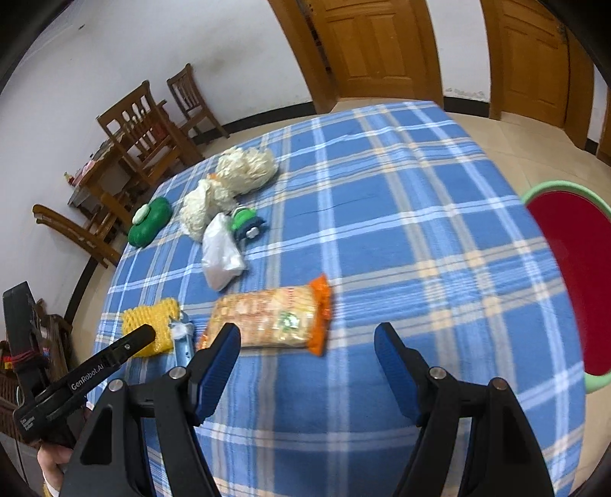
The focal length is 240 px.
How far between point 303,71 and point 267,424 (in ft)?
6.333

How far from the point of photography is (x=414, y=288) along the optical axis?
141 mm

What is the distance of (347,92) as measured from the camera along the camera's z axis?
158.6cm

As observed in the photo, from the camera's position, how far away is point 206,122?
1.933m

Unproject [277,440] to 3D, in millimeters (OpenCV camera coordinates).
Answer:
(-18, 111, 118)

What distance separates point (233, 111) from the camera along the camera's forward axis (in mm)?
1780

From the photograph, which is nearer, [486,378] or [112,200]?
[486,378]

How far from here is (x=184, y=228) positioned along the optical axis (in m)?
0.235

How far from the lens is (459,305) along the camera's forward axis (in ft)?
0.406

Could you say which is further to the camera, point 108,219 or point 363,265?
point 108,219

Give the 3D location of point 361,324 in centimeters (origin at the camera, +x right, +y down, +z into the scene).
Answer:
(3.5, 3.7, 14.3)

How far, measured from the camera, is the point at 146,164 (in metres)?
1.143

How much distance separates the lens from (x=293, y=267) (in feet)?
0.607

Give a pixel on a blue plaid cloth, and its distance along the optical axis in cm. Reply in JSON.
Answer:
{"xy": [400, 237], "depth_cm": 16.5}

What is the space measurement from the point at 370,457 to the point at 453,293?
112 millimetres

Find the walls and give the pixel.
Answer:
[214, 45]

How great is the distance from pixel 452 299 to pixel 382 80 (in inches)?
77.57

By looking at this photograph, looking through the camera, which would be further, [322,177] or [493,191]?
[322,177]

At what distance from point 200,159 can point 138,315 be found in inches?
69.40
